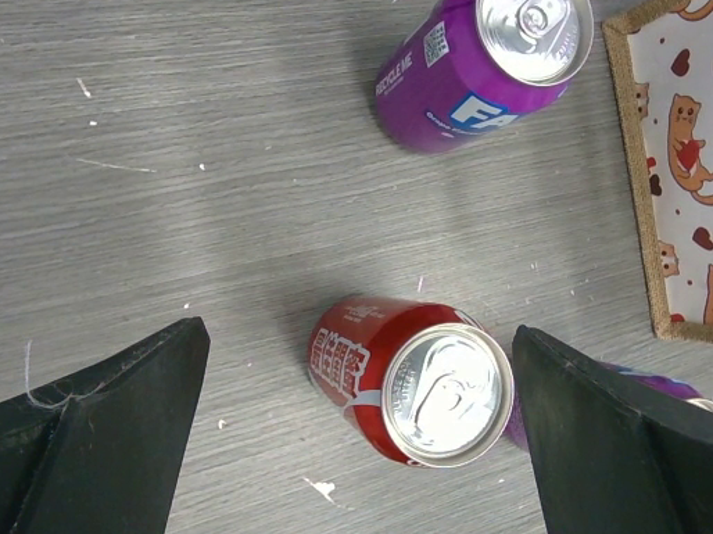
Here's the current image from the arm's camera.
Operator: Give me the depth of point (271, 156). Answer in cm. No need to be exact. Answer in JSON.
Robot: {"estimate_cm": 30}
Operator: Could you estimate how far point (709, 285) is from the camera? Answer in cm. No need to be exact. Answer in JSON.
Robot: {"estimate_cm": 33}
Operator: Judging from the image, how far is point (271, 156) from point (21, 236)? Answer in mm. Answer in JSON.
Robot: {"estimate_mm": 129}
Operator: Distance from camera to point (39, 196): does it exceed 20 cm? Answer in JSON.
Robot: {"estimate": true}
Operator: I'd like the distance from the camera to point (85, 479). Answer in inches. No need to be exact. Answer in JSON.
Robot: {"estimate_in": 3}
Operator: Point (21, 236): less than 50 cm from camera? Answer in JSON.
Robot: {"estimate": true}
